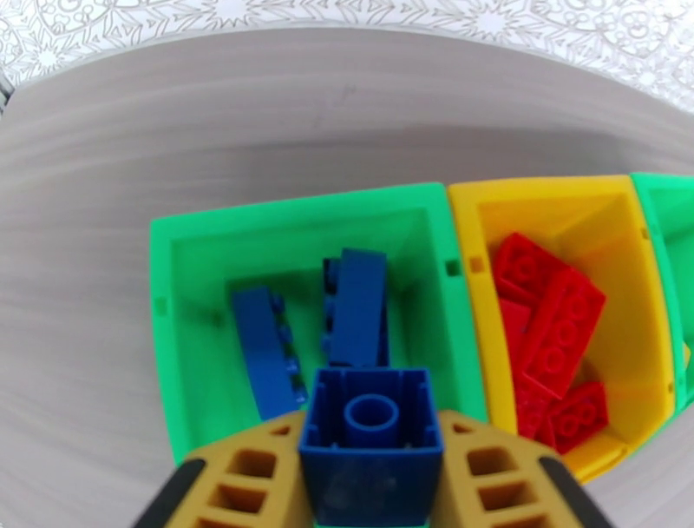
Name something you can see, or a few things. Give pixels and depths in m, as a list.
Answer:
- green plastic bin (296, 208): 0.133 m
- red legos (555, 330): 0.165 m

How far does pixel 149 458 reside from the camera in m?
0.164

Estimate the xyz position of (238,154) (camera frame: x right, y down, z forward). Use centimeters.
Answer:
(-8.1, -6.4, 22.1)

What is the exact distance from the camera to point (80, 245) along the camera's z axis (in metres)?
0.193

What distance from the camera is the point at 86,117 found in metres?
0.218

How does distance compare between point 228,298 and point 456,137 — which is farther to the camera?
point 456,137

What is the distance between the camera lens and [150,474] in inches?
6.35

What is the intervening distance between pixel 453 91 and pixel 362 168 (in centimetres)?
10.2

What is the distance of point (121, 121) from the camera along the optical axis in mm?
220

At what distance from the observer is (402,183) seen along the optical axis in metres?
0.227

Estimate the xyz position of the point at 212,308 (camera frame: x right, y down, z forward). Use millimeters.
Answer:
(-73, 27, 164)

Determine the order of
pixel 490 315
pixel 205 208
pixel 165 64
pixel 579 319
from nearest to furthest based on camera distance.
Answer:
pixel 490 315 < pixel 579 319 < pixel 205 208 < pixel 165 64

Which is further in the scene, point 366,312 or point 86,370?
point 86,370

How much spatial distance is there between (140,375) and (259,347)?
0.311 feet

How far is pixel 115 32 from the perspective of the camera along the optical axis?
0.783 ft

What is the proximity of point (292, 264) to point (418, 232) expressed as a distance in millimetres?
63

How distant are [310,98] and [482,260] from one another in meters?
0.172

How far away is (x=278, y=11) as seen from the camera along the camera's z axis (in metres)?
0.266
